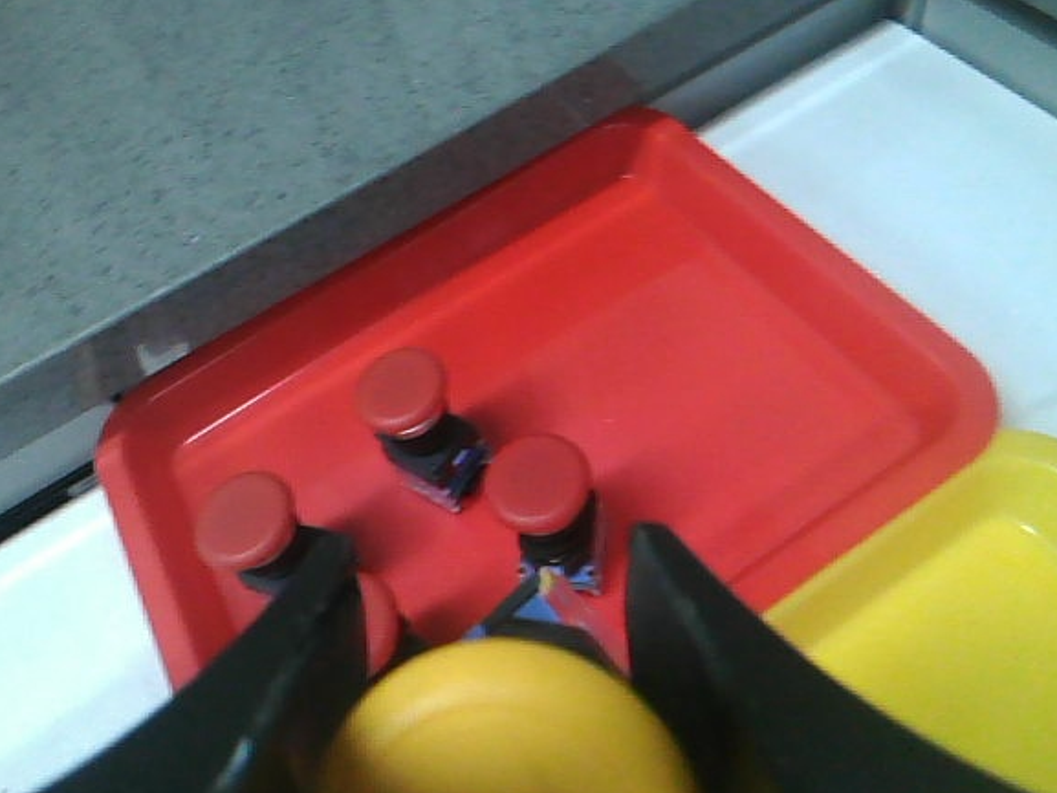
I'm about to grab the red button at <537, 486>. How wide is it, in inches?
Somewhere near 1.4 inches.
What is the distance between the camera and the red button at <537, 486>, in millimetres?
I'd estimate 313 millimetres.
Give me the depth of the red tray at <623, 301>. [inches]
17.5 inches.
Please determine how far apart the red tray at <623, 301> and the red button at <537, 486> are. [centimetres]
Around 15.9 centimetres.
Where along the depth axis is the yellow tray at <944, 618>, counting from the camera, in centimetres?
That's 33.3 centimetres.
